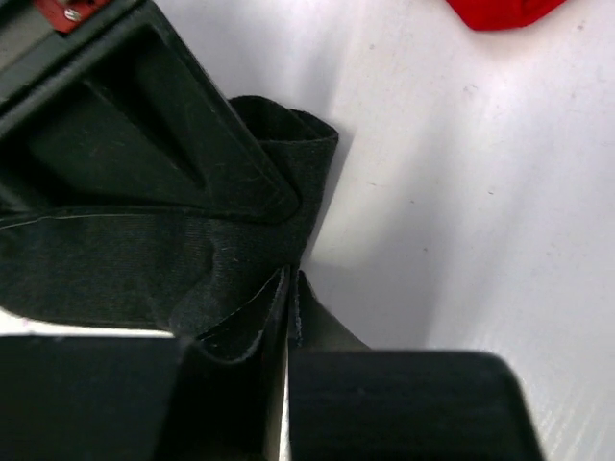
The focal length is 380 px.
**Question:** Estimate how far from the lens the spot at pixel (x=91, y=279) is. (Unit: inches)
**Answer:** 7.1

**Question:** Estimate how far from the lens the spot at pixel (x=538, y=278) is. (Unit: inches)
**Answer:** 5.2

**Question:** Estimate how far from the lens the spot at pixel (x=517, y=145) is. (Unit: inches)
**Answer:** 5.3

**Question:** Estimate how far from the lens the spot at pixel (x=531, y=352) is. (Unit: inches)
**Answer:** 5.1

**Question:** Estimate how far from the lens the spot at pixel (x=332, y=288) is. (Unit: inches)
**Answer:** 6.0

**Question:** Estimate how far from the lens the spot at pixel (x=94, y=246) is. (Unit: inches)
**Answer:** 7.0

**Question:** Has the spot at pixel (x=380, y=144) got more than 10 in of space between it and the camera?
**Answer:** No

